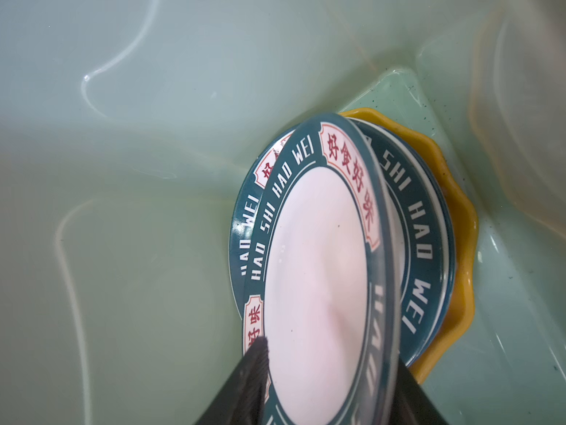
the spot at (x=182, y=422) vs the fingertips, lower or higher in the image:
lower
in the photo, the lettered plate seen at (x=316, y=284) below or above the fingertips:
above
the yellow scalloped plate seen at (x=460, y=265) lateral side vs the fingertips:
right
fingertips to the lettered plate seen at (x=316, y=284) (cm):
4.7
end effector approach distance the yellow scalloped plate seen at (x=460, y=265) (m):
0.048
